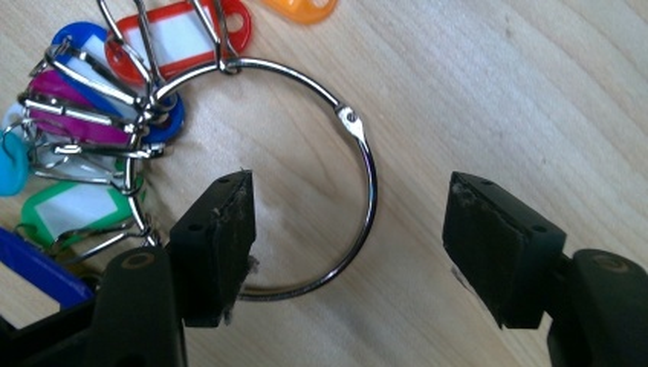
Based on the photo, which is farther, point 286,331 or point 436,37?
point 286,331

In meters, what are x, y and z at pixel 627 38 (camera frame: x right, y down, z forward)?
(0.103, -0.049, 0.112)

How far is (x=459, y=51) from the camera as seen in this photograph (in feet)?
0.372

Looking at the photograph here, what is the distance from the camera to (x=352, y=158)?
0.122 meters

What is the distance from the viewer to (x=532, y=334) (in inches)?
5.35

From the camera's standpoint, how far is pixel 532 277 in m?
0.069

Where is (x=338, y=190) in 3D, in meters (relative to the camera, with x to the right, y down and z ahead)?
(0.006, 0.003, 0.125)

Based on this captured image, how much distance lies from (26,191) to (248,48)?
100mm

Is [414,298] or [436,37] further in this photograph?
[414,298]

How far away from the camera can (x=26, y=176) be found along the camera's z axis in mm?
116

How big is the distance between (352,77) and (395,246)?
0.066 meters

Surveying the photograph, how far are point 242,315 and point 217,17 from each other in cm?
11.2

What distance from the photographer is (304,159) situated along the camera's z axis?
12.2 centimetres

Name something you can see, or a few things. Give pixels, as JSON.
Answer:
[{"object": "large metal key ring", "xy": [372, 178]}]

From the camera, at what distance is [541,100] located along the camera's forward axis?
117 mm

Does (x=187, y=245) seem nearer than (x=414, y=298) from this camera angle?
Yes

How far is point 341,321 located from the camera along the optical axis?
0.136 meters

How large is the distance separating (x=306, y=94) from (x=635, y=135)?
0.119 metres
